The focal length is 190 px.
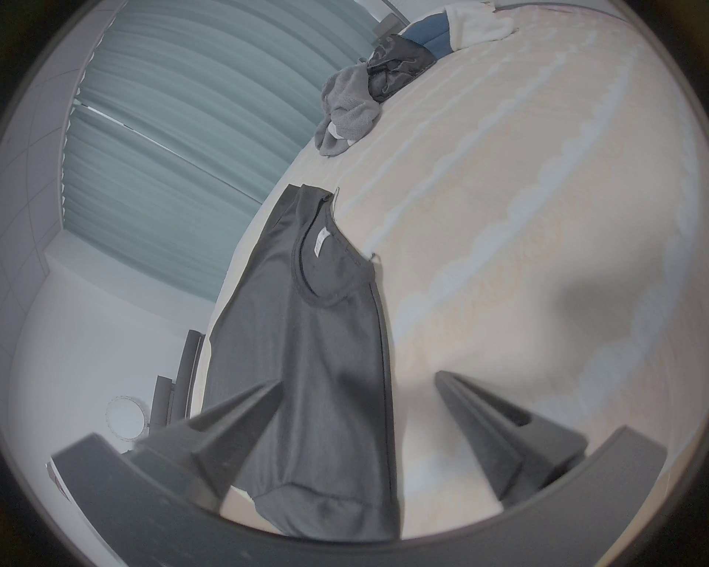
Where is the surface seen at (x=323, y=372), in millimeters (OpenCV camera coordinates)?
(-22, 63, 127)

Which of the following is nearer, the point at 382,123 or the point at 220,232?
the point at 382,123

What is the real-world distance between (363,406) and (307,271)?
151 mm

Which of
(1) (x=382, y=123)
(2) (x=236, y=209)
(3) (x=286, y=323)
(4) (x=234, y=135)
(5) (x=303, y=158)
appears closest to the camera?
(3) (x=286, y=323)

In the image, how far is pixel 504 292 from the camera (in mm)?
72

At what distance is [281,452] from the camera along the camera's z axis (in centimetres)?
11.6

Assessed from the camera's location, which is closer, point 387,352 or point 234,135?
point 387,352

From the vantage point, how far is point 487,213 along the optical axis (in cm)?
9.0

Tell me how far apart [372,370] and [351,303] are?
0.050 m

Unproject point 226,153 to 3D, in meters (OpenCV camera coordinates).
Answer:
(-0.981, -1.001, 1.125)

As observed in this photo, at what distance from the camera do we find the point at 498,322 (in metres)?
0.070

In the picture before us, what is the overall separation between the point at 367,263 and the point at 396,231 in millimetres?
32

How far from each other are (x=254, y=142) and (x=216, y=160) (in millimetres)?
343

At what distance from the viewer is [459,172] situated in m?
0.113

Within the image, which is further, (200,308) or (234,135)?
(200,308)

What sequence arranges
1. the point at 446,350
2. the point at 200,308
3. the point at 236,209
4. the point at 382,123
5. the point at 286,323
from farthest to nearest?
the point at 200,308 → the point at 236,209 → the point at 382,123 → the point at 286,323 → the point at 446,350

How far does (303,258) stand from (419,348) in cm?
17.6

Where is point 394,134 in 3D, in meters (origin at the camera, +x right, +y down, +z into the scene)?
(0.052, -0.191, 0.204)

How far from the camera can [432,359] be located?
0.086 metres

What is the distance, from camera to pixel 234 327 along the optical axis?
1.207 ft

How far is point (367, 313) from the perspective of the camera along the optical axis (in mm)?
122

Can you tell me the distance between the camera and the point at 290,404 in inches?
5.37

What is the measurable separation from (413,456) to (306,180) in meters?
0.519
